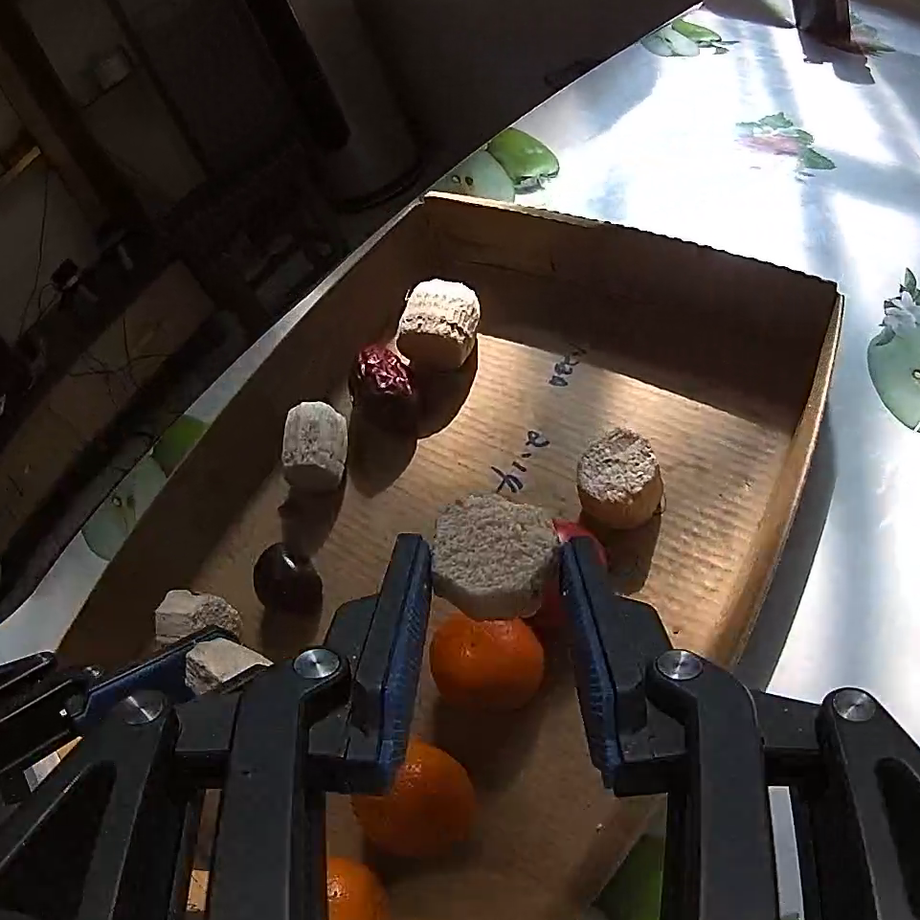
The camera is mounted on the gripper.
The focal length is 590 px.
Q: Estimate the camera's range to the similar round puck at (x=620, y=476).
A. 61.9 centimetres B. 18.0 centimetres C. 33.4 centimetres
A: B
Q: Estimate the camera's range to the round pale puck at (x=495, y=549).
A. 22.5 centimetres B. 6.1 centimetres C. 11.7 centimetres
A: C
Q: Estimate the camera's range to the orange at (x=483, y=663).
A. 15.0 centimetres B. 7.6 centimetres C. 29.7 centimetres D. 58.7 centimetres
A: A
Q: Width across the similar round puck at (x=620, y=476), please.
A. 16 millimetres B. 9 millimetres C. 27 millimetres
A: C
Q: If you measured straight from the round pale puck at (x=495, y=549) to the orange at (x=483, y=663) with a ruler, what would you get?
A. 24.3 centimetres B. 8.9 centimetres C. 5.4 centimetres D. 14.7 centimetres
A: C
